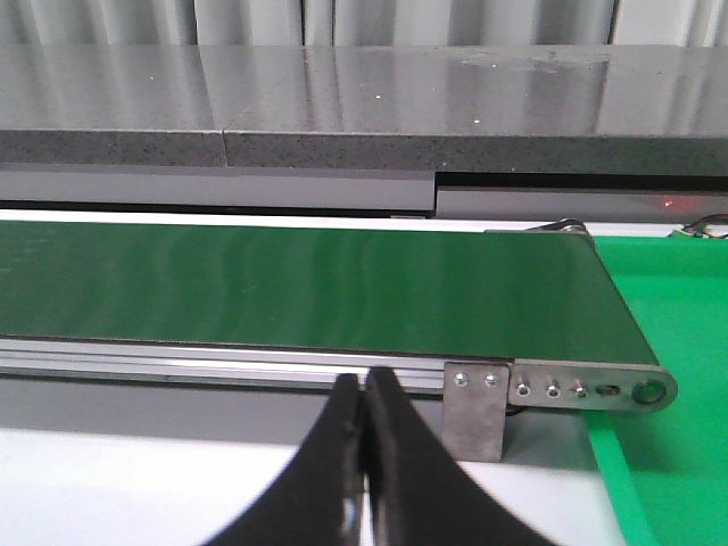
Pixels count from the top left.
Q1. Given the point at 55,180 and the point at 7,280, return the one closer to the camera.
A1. the point at 7,280

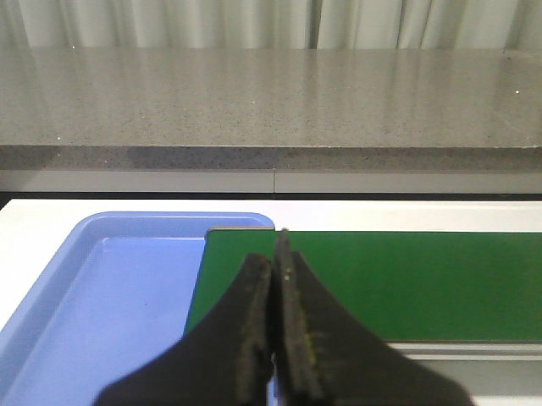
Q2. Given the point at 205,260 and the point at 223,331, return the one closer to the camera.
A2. the point at 223,331

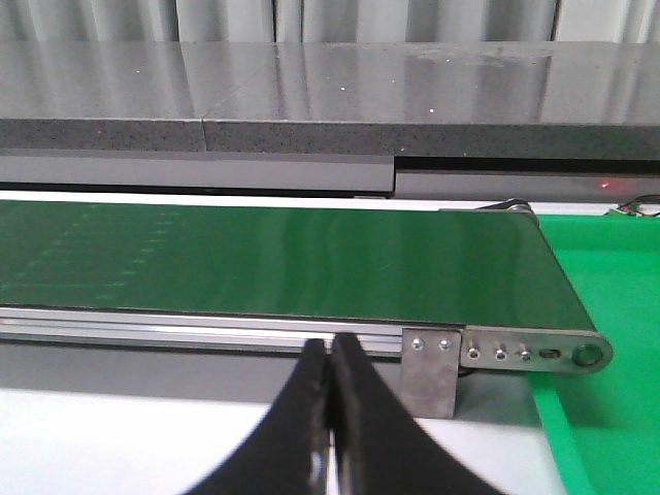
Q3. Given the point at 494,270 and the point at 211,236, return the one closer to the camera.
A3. the point at 494,270

